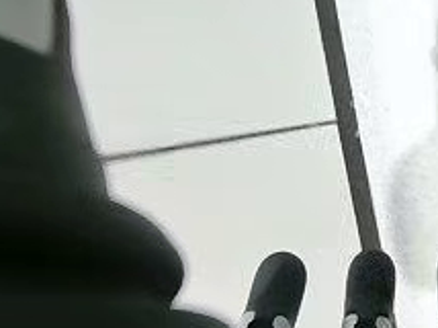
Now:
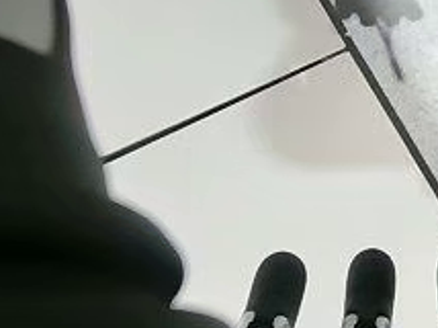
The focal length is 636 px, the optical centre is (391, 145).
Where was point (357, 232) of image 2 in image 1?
hidden
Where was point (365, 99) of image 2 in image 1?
[330, 179]
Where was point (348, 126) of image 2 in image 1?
[293, 202]
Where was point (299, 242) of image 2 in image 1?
hidden
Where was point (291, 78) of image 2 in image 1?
[243, 138]
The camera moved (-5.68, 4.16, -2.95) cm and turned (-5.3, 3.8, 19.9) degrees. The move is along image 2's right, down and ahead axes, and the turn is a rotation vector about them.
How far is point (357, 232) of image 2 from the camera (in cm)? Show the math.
In image 1: hidden, so can't triangulate
Estimated depth ~ 41.6 cm
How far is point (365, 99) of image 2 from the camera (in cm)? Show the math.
In image 1: (330, 179)
Lens distortion: small
With the camera's turn undone = (330, 179) rotated by (5.3, -3.8, -19.9) degrees = (293, 147)
Shift in x = 293 - 365 = -72 px
Pixels from centre = 293 - 391 = -98 px
Depth = (focal length * move right - pixels from centre * move ahead) / shift = (636 * (-5.68) - (-98) * (-2.95)) / (-72) = (-3612.48 - 289.1) / (-72) = -3901.58 / (-72) = 54.2 cm
